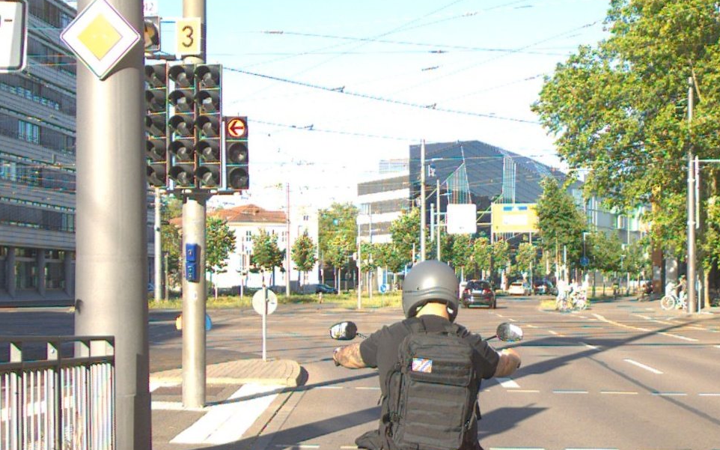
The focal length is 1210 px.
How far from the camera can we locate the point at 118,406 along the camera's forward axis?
8420 millimetres

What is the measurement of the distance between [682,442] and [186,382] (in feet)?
25.8

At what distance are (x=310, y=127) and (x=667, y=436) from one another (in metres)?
22.0

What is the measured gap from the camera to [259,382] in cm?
1707

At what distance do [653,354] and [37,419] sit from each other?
19.7 m

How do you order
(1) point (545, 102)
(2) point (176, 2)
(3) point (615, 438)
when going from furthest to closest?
(1) point (545, 102)
(2) point (176, 2)
(3) point (615, 438)

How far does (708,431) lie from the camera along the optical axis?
484 inches

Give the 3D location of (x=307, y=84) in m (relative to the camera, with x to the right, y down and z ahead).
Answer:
(-1.35, -3.43, 31.29)

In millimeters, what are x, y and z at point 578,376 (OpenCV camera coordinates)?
(3518, 2316, 19267)

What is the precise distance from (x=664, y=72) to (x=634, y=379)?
173ft

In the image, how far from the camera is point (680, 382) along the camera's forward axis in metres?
18.4

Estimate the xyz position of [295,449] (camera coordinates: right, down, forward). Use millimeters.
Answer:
(-585, 1923, 10845)

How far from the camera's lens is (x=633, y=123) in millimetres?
61413

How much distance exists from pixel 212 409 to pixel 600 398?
5209 millimetres

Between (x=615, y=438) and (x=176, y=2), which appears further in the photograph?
(x=176, y=2)

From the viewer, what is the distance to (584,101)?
64829mm

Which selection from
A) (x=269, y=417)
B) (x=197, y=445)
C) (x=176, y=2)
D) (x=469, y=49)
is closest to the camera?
(x=197, y=445)

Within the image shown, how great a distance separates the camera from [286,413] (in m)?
13.6

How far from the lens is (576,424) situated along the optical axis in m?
12.8

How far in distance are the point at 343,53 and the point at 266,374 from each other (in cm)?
1015

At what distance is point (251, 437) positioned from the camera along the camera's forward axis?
11.4 metres

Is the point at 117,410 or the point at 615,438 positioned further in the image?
the point at 615,438

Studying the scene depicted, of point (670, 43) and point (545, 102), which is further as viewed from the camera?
point (545, 102)
